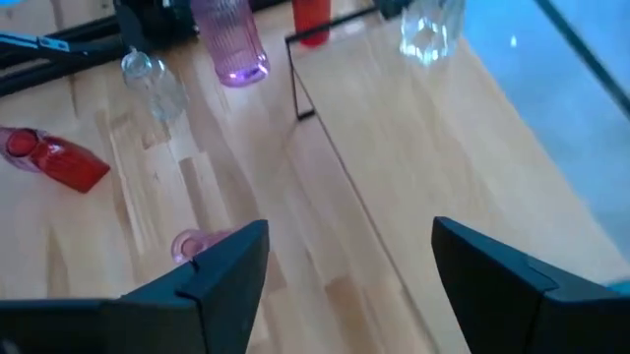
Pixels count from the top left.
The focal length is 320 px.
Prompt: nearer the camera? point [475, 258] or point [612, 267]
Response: That's point [475, 258].

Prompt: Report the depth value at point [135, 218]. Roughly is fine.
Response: Estimated at 0.45 m.

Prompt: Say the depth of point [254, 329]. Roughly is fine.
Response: Approximately 0.41 m.

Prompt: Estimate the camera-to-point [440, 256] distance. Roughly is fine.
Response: 0.10 m from the camera.

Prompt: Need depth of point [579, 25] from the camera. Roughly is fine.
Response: Somewhere near 1.60 m.

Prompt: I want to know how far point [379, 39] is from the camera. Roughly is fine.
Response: Its depth is about 0.37 m.

